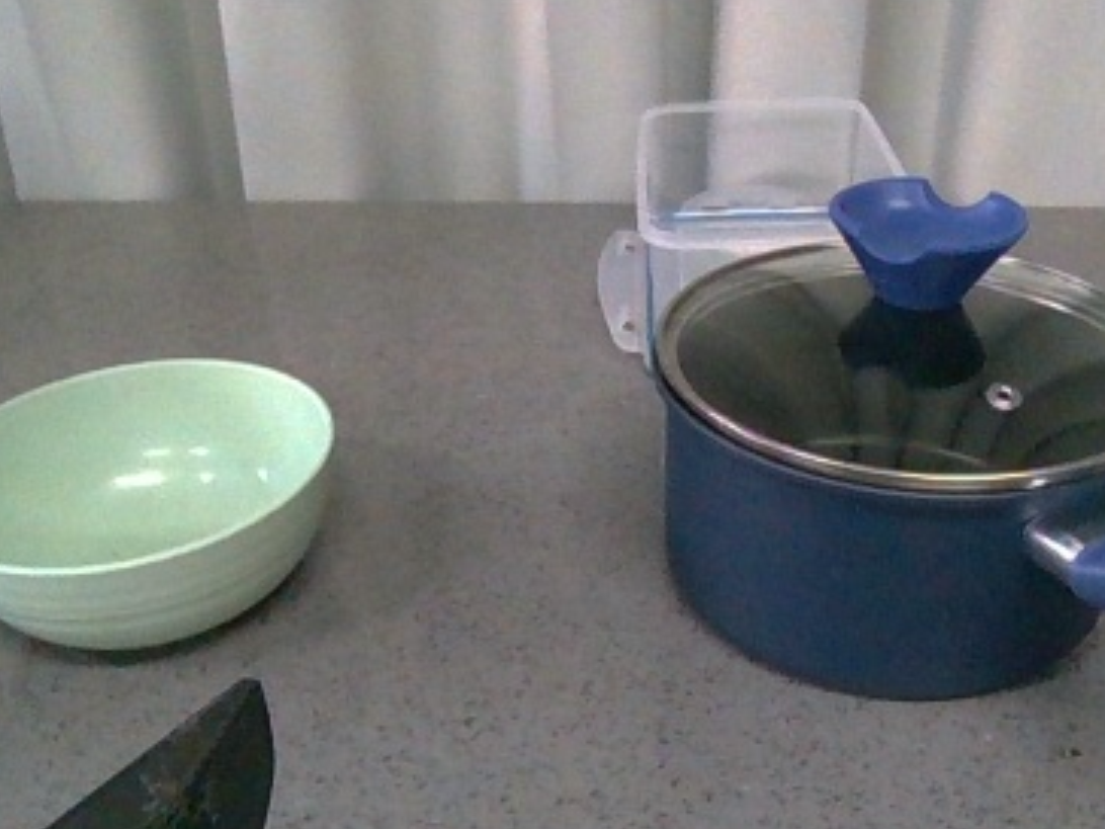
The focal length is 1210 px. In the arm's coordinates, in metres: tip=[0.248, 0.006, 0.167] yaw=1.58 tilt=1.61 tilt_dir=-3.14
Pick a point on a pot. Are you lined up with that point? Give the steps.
Pot: at (927, 353)
Spot straight below the gripper: below the picture
Gap right in the picture ≈ 0.076 m
Gap up in the picture ≈ 0.269 m
Picture right, in the arm's axes = (cos(yaw), sin(yaw)) = (cos(1.58), sin(1.58)) = (-0.009, 1.000)
Picture up, in the arm's axes = (-sin(yaw), cos(yaw)) = (-1.000, -0.009)
Move = gap right × picture right + gap up × picture up = 0.076 × (-0.009, 1.000) + 0.269 × (-1.000, -0.009) = (-0.270, 0.074) m
New position = tip + move = (0.248, 0.006) + (-0.270, 0.074) = (-0.022, 0.080) m
Length of the move = √((-0.270)² + 0.074²) = 0.280 m
Lined up (within 0.02 m)? 0.280 ≥ 0.02, so no
